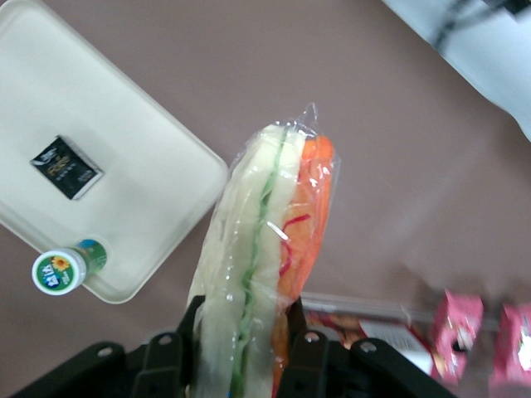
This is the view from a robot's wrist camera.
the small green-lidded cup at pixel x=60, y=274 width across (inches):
2.0
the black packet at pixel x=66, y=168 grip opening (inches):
2.9
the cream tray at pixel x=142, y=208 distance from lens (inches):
18.1
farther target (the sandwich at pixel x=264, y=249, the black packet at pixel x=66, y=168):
black packet
